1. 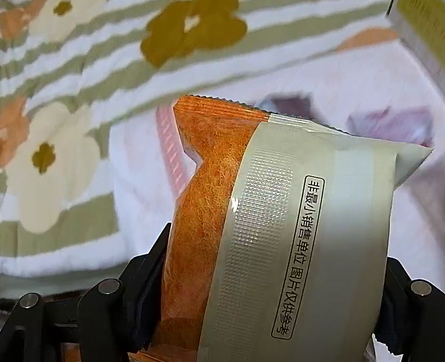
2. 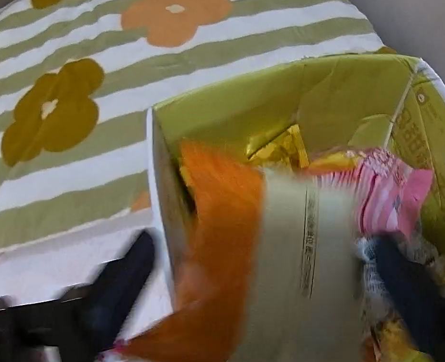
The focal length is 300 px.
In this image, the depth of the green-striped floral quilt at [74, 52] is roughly 25.2 inches.
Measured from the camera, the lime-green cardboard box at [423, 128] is 9.4 inches away.
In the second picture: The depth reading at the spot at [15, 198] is 19.2 inches.
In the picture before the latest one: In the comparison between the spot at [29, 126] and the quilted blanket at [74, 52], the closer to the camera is the spot at [29, 126].
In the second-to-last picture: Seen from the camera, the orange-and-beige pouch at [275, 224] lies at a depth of 2.9 inches.
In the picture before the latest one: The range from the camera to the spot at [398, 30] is 13.6 inches.
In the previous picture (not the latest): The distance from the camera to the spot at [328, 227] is 2.9 inches.
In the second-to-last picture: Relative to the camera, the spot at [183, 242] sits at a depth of 3.1 inches.
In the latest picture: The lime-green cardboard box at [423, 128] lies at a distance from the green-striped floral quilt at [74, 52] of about 30.0 inches.
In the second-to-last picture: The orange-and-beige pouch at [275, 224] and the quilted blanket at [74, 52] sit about 31.7 inches from each other.
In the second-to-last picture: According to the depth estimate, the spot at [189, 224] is 3.1 inches from the camera.
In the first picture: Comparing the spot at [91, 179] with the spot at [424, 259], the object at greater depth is the spot at [91, 179].
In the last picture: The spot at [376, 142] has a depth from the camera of 12.0 inches.
